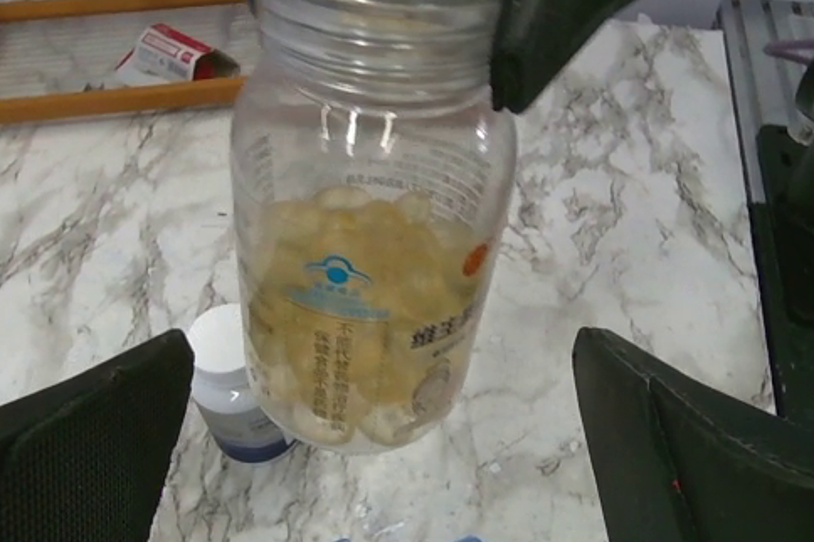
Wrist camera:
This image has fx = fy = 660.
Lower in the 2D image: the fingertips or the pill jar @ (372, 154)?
The fingertips

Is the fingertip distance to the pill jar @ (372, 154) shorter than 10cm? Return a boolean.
True

